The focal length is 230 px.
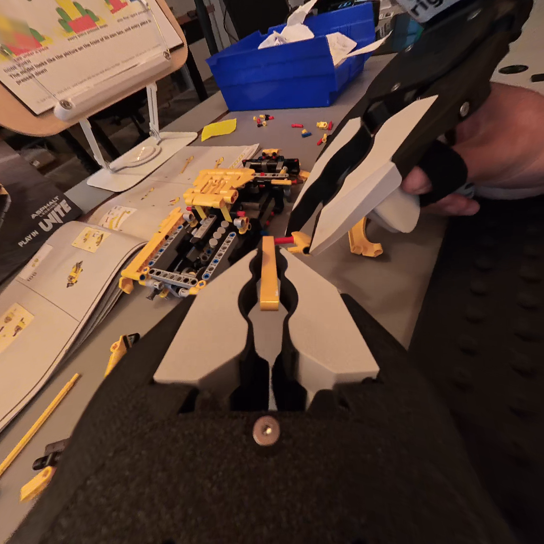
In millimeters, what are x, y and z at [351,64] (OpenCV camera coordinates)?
(146, -383, 422)

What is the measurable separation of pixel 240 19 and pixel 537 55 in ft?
3.801

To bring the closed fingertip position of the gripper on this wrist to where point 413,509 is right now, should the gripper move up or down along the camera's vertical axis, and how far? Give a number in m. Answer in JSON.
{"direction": "down", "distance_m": 0.056}

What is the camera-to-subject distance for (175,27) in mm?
408

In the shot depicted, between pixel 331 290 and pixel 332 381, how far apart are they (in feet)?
0.136

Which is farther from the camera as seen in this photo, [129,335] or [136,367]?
[129,335]

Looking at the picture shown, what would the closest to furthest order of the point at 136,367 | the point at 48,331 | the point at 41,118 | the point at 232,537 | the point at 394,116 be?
the point at 232,537
the point at 136,367
the point at 394,116
the point at 48,331
the point at 41,118

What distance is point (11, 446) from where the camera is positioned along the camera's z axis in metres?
0.183

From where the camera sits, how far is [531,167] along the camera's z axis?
0.143 m

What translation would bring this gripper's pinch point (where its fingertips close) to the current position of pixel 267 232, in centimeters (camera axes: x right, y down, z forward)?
(-0.5, -3.0, 10.6)

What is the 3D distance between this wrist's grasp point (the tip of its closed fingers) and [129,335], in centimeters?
16.0

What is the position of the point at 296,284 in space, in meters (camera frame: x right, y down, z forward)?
(0.011, 0.006, 0.102)

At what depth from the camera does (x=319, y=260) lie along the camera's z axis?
0.224m

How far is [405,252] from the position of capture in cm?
20.6

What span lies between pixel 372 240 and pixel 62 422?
0.310m

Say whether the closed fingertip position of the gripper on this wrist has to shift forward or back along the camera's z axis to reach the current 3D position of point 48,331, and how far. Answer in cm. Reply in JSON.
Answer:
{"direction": "forward", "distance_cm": 8.7}

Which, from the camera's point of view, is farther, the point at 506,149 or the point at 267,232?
the point at 267,232

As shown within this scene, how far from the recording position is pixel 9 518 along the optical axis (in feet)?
0.501

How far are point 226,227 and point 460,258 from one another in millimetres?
199

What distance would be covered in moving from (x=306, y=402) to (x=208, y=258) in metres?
0.145

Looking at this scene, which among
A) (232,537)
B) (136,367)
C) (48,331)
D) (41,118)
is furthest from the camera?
(41,118)

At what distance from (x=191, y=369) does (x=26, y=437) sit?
8.95 inches

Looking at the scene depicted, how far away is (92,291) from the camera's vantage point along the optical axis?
0.801 feet

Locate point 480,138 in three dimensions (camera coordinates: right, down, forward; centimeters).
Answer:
(12.8, -8.2, 13.9)

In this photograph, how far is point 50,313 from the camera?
255mm

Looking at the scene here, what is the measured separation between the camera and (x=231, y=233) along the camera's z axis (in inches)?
8.43

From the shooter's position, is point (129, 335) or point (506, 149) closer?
point (506, 149)
